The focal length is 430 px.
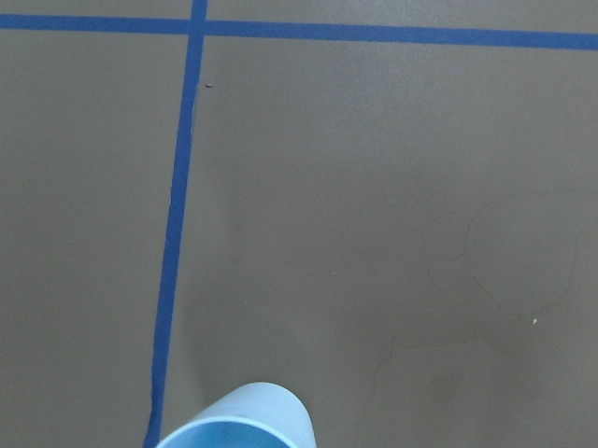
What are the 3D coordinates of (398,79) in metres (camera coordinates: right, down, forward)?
(0.061, -0.087, 0.263)

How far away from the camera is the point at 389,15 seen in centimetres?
26.6

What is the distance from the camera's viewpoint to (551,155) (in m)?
0.252

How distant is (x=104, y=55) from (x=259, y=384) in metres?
0.229

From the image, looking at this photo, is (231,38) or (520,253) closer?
(520,253)

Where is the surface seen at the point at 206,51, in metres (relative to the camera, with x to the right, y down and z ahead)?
(-0.059, -0.109, 0.274)

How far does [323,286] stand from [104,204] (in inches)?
5.78

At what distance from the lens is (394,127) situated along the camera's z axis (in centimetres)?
26.1

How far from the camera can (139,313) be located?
0.265m

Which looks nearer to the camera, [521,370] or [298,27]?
[521,370]

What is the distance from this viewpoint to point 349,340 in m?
0.253

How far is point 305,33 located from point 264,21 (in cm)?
2.7

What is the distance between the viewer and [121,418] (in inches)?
10.26

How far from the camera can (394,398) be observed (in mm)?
249

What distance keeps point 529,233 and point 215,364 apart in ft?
0.657

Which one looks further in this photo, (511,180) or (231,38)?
(231,38)

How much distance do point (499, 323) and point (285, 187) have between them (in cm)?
14.8

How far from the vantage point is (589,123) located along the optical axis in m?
0.252

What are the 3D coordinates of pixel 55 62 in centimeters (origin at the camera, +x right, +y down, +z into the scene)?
(-16.0, -10.5, 28.2)

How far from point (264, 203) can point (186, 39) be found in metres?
0.118

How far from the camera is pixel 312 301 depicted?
257 millimetres
